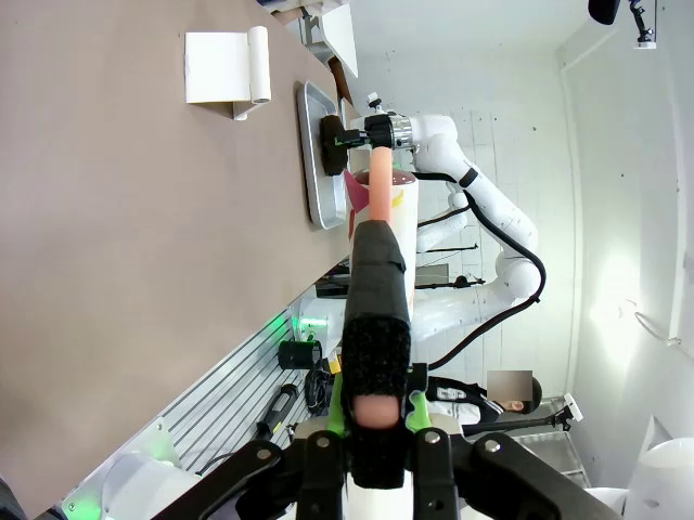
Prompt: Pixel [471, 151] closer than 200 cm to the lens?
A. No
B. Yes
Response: A.

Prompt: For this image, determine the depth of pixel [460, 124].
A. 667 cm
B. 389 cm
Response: B.

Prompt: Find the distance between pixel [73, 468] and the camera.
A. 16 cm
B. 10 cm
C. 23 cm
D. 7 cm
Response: C.

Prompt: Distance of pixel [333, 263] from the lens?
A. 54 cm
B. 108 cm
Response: B.

